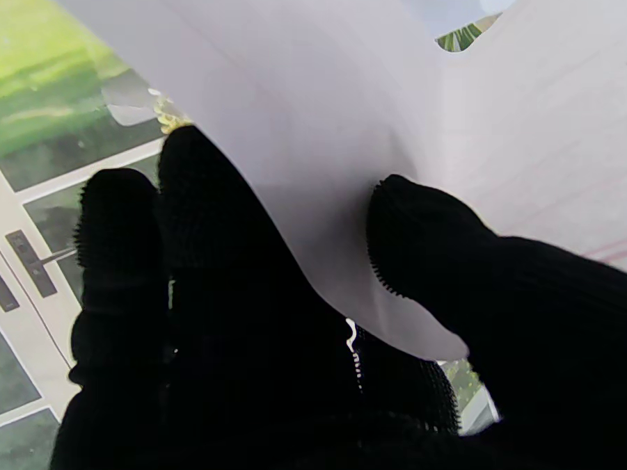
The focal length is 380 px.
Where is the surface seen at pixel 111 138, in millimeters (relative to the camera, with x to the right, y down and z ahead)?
(-198, -96, 354)

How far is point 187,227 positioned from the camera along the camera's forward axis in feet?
0.257

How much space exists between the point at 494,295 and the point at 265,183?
50 mm

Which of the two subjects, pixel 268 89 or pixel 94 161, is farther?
pixel 94 161

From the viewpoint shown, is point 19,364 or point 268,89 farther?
point 19,364

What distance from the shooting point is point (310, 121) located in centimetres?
10.0

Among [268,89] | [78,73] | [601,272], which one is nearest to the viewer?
[601,272]

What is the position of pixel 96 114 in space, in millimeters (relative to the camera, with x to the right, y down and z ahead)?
(-209, -117, 345)

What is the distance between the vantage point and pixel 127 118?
0.355 meters

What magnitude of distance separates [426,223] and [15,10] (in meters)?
0.417

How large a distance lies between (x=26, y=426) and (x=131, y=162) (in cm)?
32.4

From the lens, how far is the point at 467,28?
19.34 inches

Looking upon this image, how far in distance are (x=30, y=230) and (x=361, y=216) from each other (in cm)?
38.2

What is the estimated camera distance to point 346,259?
0.100 meters

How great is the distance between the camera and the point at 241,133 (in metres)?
0.086

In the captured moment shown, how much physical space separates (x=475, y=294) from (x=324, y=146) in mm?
54

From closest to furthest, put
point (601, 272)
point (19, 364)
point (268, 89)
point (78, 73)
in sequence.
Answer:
point (601, 272) → point (268, 89) → point (78, 73) → point (19, 364)

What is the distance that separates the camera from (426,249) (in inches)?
3.07

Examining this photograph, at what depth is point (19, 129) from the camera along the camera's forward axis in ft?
1.068

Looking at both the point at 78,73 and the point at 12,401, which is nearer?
the point at 78,73

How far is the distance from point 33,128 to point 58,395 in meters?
0.292

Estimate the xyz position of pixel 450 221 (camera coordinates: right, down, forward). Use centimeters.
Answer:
(2.7, -0.3, 8.0)

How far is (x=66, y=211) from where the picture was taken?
0.356 meters
